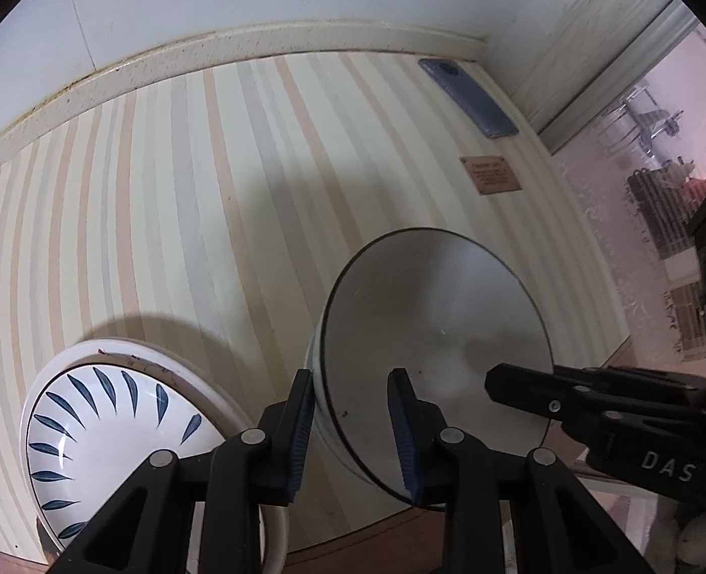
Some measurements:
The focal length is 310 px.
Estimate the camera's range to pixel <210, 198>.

223 millimeters.

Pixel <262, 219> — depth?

228 millimeters.

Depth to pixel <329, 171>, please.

254 millimeters.

